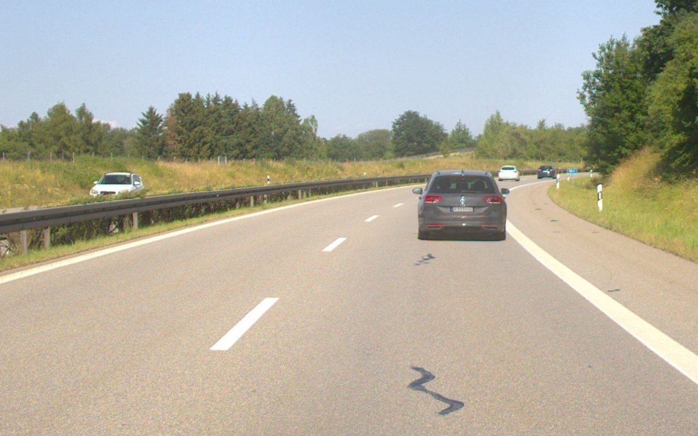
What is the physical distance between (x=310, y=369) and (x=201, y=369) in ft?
2.63

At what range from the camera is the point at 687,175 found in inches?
2805

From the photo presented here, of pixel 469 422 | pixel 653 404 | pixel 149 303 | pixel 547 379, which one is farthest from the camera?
pixel 149 303

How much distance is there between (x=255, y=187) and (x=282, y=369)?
154 ft

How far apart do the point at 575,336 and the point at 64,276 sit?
1010 cm

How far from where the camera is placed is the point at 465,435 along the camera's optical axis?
35.8 ft

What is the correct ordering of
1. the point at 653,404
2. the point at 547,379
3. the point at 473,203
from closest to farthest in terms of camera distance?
the point at 653,404, the point at 547,379, the point at 473,203

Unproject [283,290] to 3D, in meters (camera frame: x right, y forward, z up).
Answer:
(-0.78, 23.05, -0.86)

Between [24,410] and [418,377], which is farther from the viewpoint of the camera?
[418,377]

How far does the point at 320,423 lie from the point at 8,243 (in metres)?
19.8

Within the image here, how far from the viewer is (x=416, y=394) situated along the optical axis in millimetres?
12891

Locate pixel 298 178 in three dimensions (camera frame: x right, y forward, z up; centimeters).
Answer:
(-198, 7559, 156)

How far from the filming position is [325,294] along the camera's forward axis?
22240mm

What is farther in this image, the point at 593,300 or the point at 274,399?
the point at 593,300

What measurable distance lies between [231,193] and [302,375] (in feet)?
140

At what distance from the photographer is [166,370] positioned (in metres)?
14.1

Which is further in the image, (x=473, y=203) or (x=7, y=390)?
(x=473, y=203)

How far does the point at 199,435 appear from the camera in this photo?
10.9m

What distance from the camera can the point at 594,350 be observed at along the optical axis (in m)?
15.9

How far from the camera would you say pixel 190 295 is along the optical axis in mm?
21867

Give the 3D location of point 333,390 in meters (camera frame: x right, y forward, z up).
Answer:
(-0.10, 12.99, -1.16)

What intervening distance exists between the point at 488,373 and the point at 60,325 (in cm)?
532

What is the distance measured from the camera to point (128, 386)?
13.1 metres
